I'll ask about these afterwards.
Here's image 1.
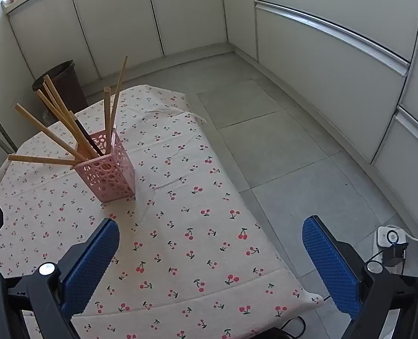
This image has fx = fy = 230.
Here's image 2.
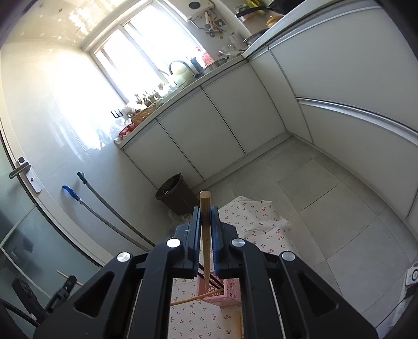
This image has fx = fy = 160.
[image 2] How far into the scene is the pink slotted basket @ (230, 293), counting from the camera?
27.3 centimetres
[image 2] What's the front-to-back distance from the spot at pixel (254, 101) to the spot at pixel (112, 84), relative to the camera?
44.3 centimetres
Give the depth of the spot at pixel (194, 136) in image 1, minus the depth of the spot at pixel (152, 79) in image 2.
-108.1 centimetres
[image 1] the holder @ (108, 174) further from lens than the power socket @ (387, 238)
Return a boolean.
False
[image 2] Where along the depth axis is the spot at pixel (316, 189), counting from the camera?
70.1 centimetres
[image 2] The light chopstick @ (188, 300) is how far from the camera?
25.8 centimetres
